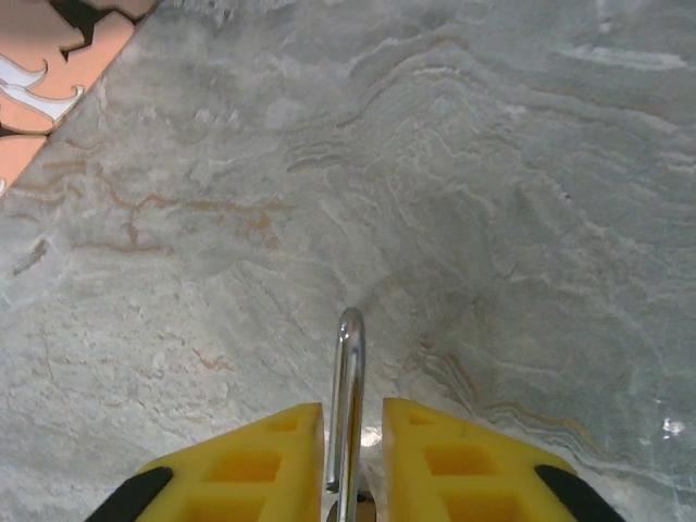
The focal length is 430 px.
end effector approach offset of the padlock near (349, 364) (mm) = 23
